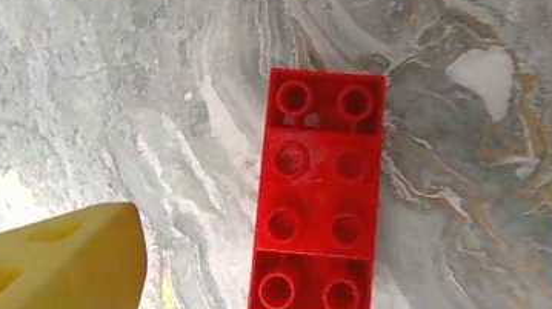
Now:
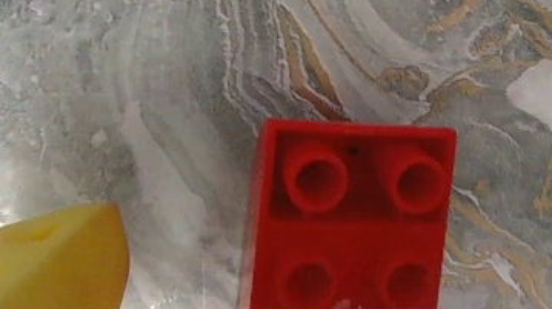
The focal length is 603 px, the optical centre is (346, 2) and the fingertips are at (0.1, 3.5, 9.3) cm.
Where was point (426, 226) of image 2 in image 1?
[366, 136]
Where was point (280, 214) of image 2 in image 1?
[276, 124]
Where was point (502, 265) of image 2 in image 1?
[453, 197]
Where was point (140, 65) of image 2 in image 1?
[212, 53]
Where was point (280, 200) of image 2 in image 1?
[276, 116]
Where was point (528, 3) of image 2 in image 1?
[457, 11]
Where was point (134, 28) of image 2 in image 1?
[209, 32]
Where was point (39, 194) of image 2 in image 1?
[155, 128]
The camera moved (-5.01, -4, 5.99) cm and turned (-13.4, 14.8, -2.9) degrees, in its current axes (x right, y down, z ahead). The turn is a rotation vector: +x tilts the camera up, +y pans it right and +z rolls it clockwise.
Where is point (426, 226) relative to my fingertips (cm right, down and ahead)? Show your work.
Match in image 1: (366, 136)
Lens distortion: small
With the camera's turn undone = (366, 136) rotated by (13.4, -14.8, 2.9) degrees = (205, -9)
Disparity in y = -9 - 226 = -235 px
Pixels from centre = -9 - 2 = -11 px
Depth = (focal length * move down - pixels from centre * move ahead) / disparity = (603 * (-4) - (-11) * 5.99) / (-235) = (-2412 - (-65.89)) / (-235) = -2346.11 / (-235) = 10.0 cm
Right of the camera = (x - centre x) * depth / focal length = (426 - 346) * 10.0 / 603 = 1.3 cm
Down from the camera = (y - centre y) * depth / focal length = (226 - 2) * 10.0 / 603 = 3.7 cm
Offset = (right, down, depth) - fingertips = (1.3, 3.7, 10.0) - (0.1, 3.5, 9.3) = (1.2, 0.2, 0.7) cm
Between the fingers? yes
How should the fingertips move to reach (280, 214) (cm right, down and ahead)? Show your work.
Match in image 1: (276, 124)
Lens distortion: small
With the camera's turn undone = (276, 124) rotated by (13.4, -14.8, 2.9) degrees = (109, -24)
Disparity in y = -24 - 214 = -238 px
Pixels from centre = -24 - 2 = -26 px
Depth = (focal length * move down - pixels from centre * move ahead) / disparity = (603 * (-4) - (-26) * 5.99) / (-238) = (-2412 - (-155.74)) / (-238) = -2256.26 / (-238) = 9.5 cm
Right of the camera = (x - centre x) * depth / focal length = (280 - 346) * 9.5 / 603 = -1.0 cm
Down from the camera = (y - centre y) * depth / focal length = (214 - 2) * 9.5 / 603 = 3.3 cm
Offset = (right, down, depth) - fingertips = (-1.0, 3.3, 9.5) - (0.1, 3.5, 9.3) = (-1.1, -0.2, 0.2) cm
Between the fingers? yes
